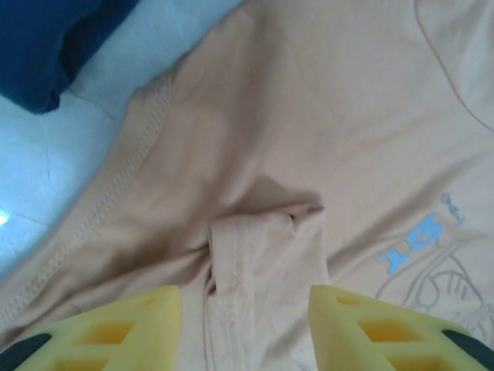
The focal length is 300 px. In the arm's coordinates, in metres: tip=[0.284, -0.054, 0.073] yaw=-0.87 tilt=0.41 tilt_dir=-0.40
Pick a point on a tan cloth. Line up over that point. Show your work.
Tan cloth: at (345, 107)
Where the gripper would land: (200, 230)
Offset right in the picture ≈ 0.075 m
Offset up in the picture ≈ 0.056 m
Picture right, in the arm's axes = (cos(yaw), sin(yaw)) = (cos(-0.87), sin(-0.87)) = (0.645, -0.764)
Picture up, in the arm's axes = (-sin(yaw), cos(yaw)) = (0.764, 0.645)
Move = offset right × picture right + offset up × picture up = 0.075 × (0.645, -0.764) + 0.056 × (0.764, 0.645) = (0.091, -0.021) m
Target = tip + move = (0.284, -0.054) + (0.091, -0.021) = (0.375, -0.075) m
Length of the move = √(0.091² + (-0.021)²) = 0.093 m
Lined up already (within 0.02 m)? 0.093 ≥ 0.02, so no
